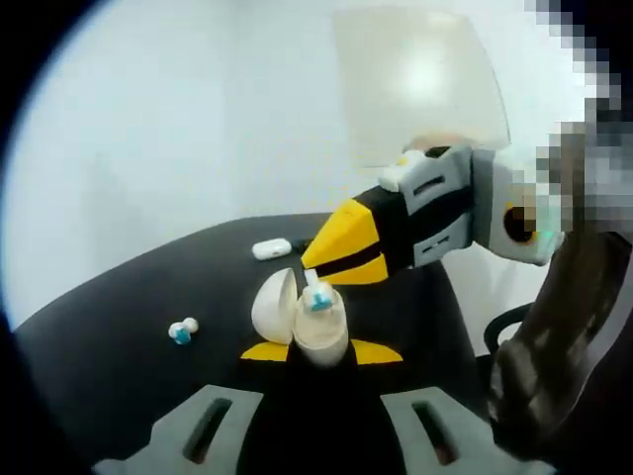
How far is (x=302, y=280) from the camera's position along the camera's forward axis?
8.87 inches

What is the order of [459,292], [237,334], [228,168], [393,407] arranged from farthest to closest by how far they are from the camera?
1. [228,168]
2. [459,292]
3. [237,334]
4. [393,407]

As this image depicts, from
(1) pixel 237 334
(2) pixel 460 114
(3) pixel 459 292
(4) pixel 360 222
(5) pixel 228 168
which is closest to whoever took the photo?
(4) pixel 360 222

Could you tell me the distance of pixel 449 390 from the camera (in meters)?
0.075

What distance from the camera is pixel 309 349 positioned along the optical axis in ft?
0.282

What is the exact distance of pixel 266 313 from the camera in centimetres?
9.3

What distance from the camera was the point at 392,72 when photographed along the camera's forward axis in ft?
1.600

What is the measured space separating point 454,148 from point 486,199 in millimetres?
40

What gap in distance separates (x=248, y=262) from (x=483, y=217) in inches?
11.61

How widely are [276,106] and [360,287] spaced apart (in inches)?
28.54

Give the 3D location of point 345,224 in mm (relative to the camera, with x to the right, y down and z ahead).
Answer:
(12, -9, 108)

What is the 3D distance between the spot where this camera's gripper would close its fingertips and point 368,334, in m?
0.039

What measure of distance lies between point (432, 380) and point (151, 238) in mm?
684

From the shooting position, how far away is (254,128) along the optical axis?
2.253 ft

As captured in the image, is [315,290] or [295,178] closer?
[315,290]

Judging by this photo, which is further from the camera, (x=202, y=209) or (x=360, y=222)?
(x=202, y=209)

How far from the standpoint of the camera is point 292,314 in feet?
0.333

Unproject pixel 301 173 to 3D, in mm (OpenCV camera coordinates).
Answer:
(-72, -238, 700)

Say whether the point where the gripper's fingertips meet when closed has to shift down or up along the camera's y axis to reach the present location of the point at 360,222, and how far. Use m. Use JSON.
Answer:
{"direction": "up", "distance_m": 0.061}

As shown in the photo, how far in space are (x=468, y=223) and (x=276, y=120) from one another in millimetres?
734

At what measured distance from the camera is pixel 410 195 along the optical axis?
0.107m

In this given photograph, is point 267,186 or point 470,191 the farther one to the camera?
point 267,186

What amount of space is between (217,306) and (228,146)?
75.2cm

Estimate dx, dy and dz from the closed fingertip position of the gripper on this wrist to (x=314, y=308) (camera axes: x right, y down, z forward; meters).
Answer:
(-0.001, -0.017, -0.021)

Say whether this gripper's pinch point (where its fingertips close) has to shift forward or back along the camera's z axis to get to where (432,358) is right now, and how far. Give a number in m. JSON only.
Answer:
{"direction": "back", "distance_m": 0.024}

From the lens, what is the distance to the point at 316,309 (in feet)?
0.340

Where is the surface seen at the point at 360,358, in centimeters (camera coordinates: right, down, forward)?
(1.7, 5.2, 8.2)
